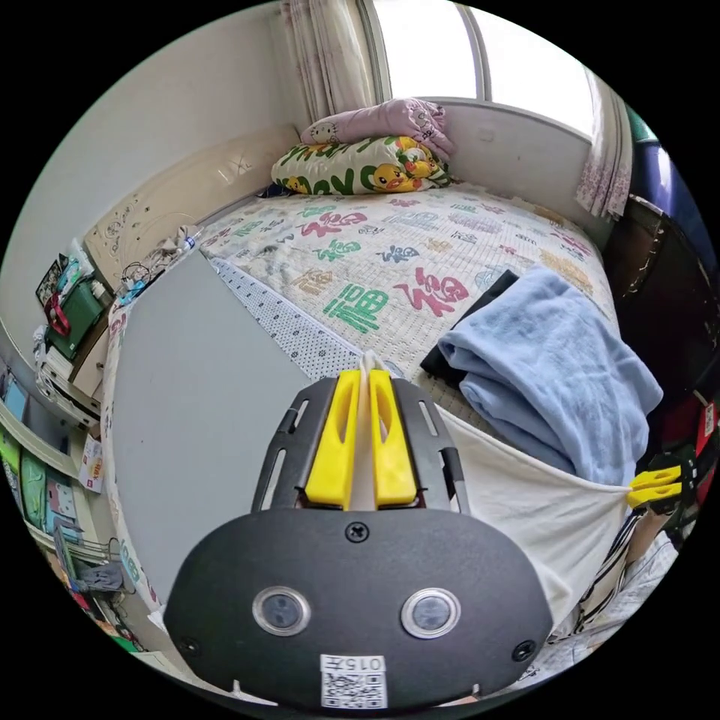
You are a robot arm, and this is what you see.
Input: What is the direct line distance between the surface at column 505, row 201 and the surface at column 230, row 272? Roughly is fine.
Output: 158 centimetres
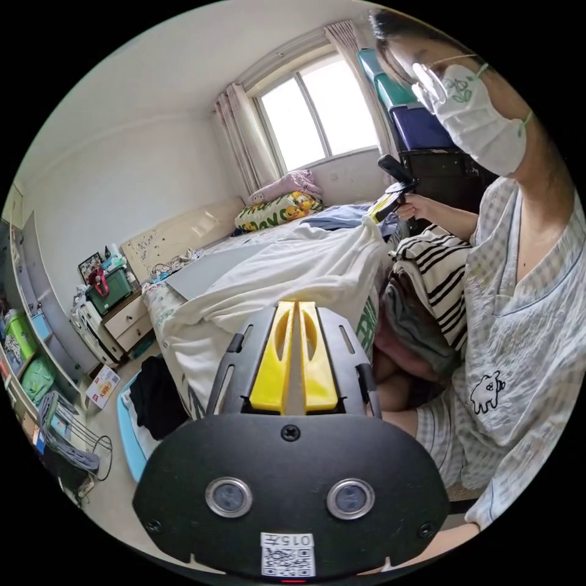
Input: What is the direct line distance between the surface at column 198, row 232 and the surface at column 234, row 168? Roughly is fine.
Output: 148 centimetres
